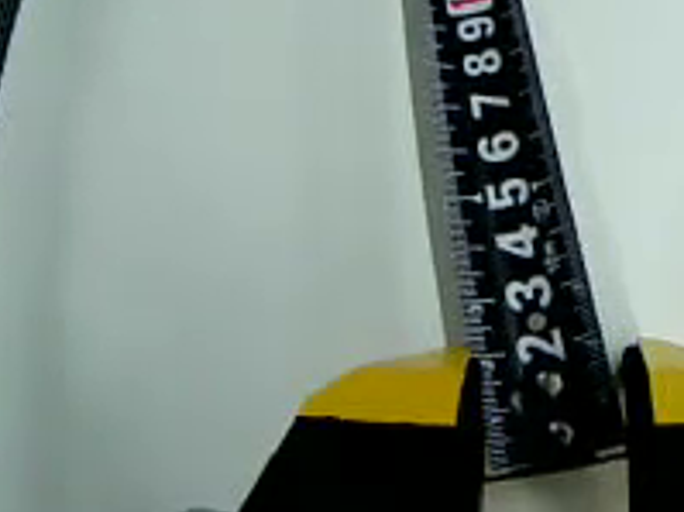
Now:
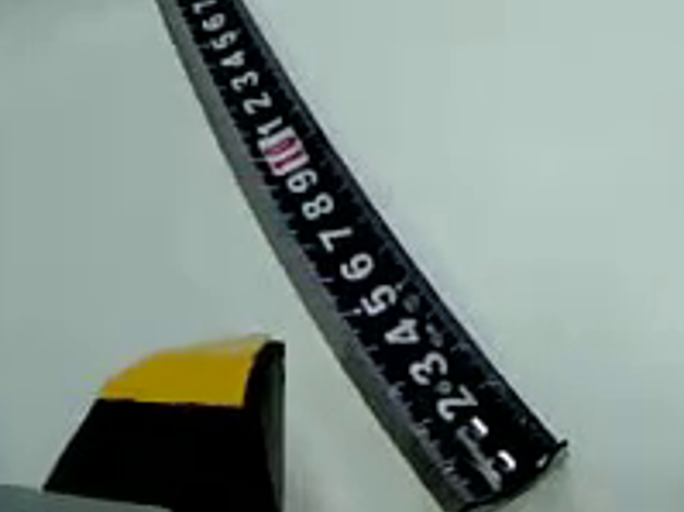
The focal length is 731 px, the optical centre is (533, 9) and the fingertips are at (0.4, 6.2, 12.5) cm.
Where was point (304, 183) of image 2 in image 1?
[476, 32]
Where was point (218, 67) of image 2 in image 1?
out of view
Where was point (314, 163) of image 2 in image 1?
[496, 12]
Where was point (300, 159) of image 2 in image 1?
[483, 3]
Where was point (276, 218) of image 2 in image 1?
[430, 64]
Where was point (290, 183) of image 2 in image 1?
[461, 28]
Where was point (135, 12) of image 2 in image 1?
out of view
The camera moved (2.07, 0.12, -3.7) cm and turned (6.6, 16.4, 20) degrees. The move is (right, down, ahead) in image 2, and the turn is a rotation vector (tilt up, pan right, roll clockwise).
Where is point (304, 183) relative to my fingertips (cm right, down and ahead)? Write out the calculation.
Same point in image 1: (476, 32)
Lens distortion: too large to triangulate
Estimated depth ≈ 17.0 cm
Right of the camera ≈ -5.6 cm
Down from the camera ≈ 4.3 cm
From the fingertips = (right, down, depth) - fingertips = (-5.6, 4.3, 17.0) - (0.4, 6.2, 12.5) = (-6.0, -1.9, 4.5) cm
Between the fingers? no
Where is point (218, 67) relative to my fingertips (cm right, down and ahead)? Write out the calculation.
Same point in image 1: out of view, so can't triangulate
Estimated depth ≈ 19.8 cm
Right of the camera ≈ -9.2 cm
Down from the camera ≈ 1.7 cm
From the fingertips = (right, down, depth) - fingertips = (-9.2, 1.7, 19.8) - (0.4, 6.2, 12.5) = (-9.6, -4.5, 7.3) cm
Between the fingers? no
